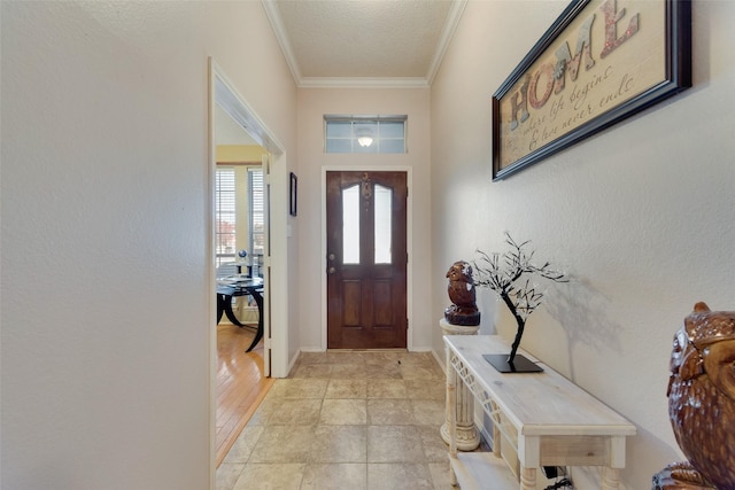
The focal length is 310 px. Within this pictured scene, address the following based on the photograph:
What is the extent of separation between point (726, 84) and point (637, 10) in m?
0.36

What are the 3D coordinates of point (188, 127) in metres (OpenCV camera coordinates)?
(-0.72, -0.47, 1.24)

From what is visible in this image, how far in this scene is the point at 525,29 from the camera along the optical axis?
1.43 meters

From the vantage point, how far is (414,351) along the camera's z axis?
3410 millimetres

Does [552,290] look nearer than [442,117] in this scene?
Yes

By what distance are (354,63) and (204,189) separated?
239cm

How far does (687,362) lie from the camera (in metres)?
0.48

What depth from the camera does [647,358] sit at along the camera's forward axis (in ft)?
2.73

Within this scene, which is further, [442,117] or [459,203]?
[442,117]

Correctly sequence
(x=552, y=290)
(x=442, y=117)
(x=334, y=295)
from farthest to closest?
(x=334, y=295)
(x=442, y=117)
(x=552, y=290)

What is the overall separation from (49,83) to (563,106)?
1.53 m

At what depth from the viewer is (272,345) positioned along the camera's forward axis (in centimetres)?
278

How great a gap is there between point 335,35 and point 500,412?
2940mm

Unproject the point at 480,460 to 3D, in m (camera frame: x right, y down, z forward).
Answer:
(0.56, 1.06, 1.52)

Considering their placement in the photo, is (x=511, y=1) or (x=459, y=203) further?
(x=459, y=203)

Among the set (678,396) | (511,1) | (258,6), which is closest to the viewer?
(678,396)

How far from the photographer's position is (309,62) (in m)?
3.06

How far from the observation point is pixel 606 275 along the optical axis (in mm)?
968

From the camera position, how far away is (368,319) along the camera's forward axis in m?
3.48

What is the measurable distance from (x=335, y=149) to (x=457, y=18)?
1.66 m

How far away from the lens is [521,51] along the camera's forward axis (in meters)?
1.47

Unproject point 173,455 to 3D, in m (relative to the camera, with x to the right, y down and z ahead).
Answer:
(-0.72, 0.78, 1.15)

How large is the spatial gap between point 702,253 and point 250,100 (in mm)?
2151
